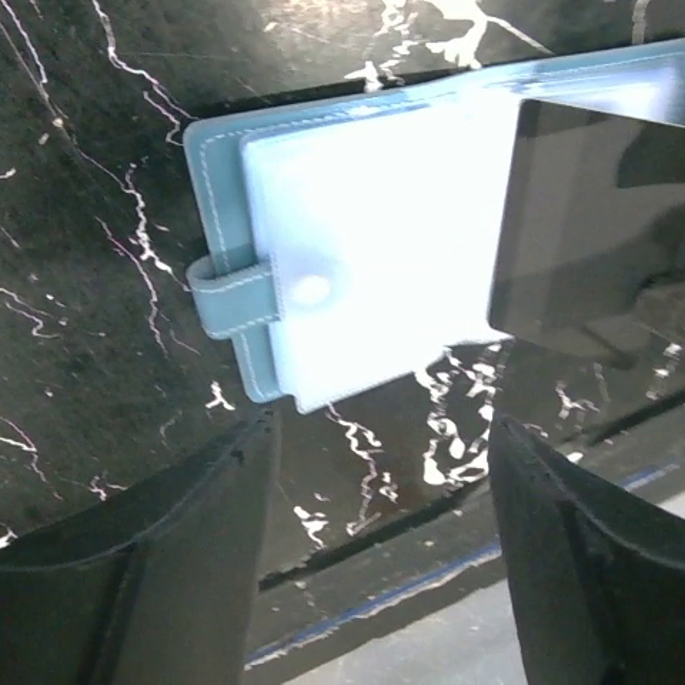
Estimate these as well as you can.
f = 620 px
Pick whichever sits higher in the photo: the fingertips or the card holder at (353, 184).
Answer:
the card holder at (353, 184)
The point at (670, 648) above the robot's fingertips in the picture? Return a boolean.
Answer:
false
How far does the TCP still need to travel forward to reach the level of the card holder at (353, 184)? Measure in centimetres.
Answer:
5.8 cm
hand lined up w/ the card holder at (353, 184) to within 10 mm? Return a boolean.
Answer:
false
